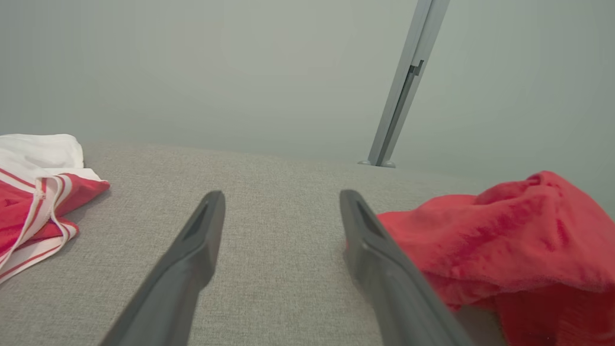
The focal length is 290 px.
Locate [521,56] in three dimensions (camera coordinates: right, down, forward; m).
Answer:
(0.505, -0.275, 0.700)

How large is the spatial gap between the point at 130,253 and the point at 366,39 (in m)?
0.598

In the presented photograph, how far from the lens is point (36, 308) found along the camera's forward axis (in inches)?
7.07

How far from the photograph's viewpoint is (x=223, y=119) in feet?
2.214

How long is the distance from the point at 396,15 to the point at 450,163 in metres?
0.436

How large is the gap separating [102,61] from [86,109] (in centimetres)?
12.2

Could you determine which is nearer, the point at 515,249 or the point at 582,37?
the point at 515,249

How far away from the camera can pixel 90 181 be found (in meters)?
0.263

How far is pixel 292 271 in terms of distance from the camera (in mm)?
245

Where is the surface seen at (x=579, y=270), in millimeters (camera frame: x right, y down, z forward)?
(126, 45, 142)

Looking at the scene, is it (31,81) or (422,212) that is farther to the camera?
(31,81)

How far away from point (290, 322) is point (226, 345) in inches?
1.79

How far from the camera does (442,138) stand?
0.795m

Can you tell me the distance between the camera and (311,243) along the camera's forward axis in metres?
0.276

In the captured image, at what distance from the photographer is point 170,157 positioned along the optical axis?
0.380 meters

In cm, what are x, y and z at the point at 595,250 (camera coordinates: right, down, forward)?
(14.0, 3.8, 14.7)

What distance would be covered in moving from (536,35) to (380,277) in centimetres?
86.0

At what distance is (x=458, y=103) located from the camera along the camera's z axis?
0.748 m

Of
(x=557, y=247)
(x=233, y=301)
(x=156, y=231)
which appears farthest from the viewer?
(x=156, y=231)

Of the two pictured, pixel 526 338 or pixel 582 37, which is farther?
pixel 582 37

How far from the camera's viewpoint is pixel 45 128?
2.034 feet

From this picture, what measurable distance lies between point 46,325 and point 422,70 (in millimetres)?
756

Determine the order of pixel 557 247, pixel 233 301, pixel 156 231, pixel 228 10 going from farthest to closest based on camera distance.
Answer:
1. pixel 228 10
2. pixel 156 231
3. pixel 233 301
4. pixel 557 247
